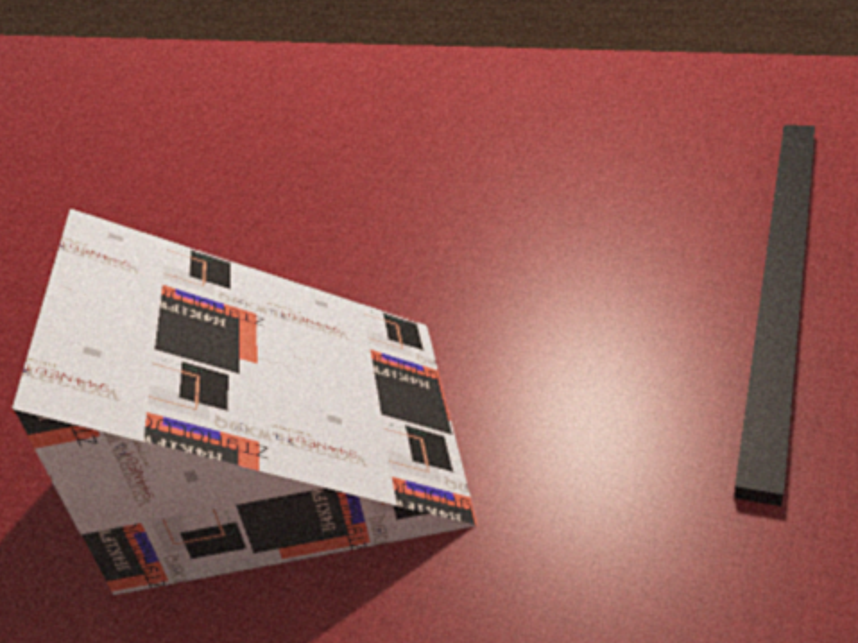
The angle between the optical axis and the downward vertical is 52 deg.
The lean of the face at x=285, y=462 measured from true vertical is 55 deg.
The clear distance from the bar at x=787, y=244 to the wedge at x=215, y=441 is 0.077 meters.
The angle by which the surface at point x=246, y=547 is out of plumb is 0 deg.
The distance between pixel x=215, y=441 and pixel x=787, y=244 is 0.238 meters.
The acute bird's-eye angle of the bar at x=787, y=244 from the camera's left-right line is 71 deg.
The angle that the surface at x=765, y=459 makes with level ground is 0 deg.
